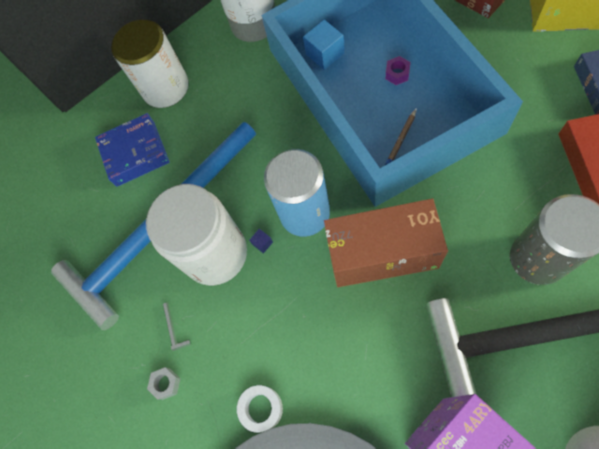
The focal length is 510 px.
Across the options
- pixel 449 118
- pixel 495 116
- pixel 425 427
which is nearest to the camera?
pixel 425 427

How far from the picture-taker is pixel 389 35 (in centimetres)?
75.6

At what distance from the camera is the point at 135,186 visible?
0.725 metres

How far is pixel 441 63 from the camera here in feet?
2.352

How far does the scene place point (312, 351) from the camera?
0.617 meters

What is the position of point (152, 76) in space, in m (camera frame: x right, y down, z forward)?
(-0.201, -0.202, 0.692)

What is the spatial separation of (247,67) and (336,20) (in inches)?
5.97

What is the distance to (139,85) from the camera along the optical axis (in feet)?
2.336

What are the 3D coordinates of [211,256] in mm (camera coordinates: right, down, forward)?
(-98, 36, 564)

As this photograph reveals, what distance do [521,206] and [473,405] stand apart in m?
0.321

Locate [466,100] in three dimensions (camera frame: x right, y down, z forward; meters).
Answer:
(0.227, -0.169, 0.704)

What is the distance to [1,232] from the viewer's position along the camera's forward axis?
72.6 centimetres

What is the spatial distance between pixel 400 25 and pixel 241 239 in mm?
400

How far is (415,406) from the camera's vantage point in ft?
1.911

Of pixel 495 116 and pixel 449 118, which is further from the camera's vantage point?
pixel 449 118

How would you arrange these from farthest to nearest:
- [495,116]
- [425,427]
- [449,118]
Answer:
1. [449,118]
2. [495,116]
3. [425,427]

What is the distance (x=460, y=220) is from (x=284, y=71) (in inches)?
13.10

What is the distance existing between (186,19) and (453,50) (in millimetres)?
421

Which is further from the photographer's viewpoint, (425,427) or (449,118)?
(449,118)

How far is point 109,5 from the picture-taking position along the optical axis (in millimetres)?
705

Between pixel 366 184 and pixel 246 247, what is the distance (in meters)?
0.174

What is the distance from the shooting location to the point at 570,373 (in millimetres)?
575

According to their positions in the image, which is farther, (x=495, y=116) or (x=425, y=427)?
(x=495, y=116)
